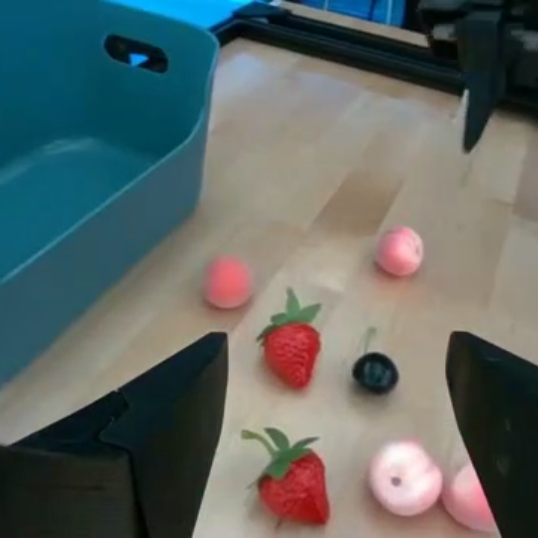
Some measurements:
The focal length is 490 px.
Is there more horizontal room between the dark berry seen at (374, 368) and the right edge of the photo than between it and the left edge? no
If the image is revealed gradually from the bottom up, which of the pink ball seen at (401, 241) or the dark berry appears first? the dark berry
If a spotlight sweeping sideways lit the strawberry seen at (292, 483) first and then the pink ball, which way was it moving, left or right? right
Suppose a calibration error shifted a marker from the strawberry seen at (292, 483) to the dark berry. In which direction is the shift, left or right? right
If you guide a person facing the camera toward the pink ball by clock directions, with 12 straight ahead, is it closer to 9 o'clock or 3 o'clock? 9 o'clock
